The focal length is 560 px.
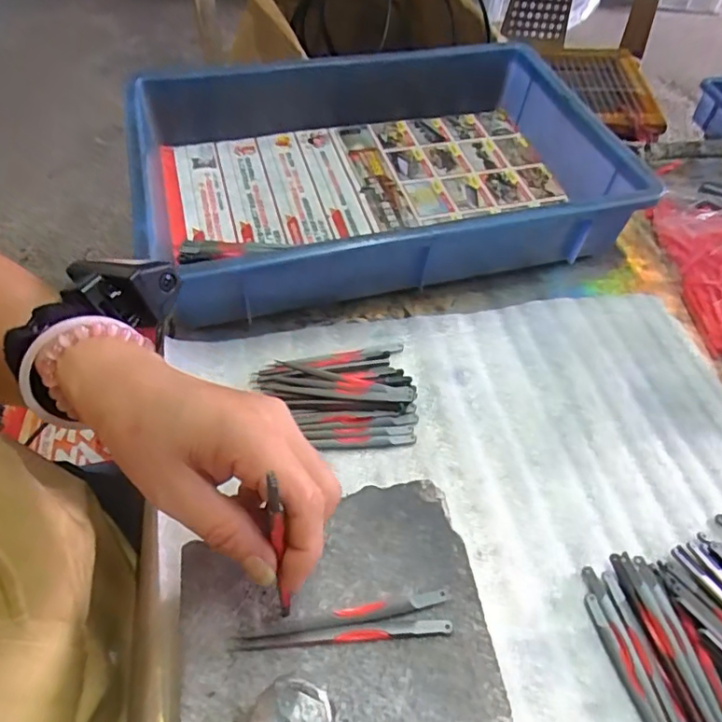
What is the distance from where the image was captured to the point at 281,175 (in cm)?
59.9

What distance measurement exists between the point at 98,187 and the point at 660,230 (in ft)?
4.839

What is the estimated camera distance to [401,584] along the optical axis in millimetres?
292

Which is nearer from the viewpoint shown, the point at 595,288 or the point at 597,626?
the point at 597,626

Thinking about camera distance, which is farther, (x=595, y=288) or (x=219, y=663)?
(x=595, y=288)

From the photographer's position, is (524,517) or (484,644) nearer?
(484,644)

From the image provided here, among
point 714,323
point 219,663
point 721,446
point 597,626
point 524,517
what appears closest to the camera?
point 219,663

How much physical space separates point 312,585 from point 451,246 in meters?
0.284

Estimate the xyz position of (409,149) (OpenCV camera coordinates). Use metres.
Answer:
(0.054, -0.239, 0.632)

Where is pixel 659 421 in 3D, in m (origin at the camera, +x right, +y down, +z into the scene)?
(0.228, 0.046, 0.426)

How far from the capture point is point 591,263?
20.99 inches

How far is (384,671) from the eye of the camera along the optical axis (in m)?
0.269

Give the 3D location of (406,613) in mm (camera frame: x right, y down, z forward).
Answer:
(23, 127, 283)

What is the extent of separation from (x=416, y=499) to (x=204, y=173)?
43.3cm

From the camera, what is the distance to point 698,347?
1.550 ft

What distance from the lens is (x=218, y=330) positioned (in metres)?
0.467

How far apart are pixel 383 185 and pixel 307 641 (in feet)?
1.473

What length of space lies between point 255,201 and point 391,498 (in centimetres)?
36.3

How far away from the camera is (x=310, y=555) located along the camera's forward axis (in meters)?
0.242

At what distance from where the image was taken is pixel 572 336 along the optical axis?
0.468m

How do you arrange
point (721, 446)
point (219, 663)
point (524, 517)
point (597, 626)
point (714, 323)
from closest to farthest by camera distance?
point (219, 663) < point (597, 626) < point (524, 517) < point (721, 446) < point (714, 323)

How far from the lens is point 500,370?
446 mm

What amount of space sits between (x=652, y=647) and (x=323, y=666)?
0.195 metres
